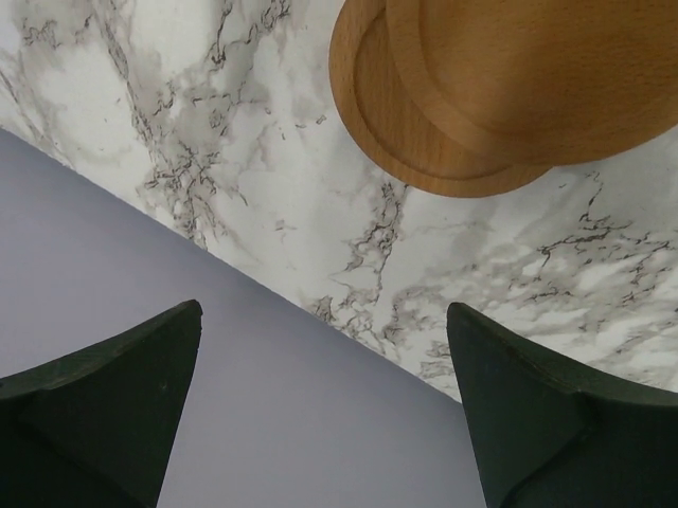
camera range to the surface at (88, 402) - 0.083m
less depth (the surface at (534, 162) vs the surface at (439, 151)) - the surface at (534, 162)
nearer to lens (the surface at (309, 151) / the surface at (661, 248)) - the surface at (661, 248)
viewer distance to the surface at (641, 465) - 0.056m
the surface at (251, 453) depth - 0.319m
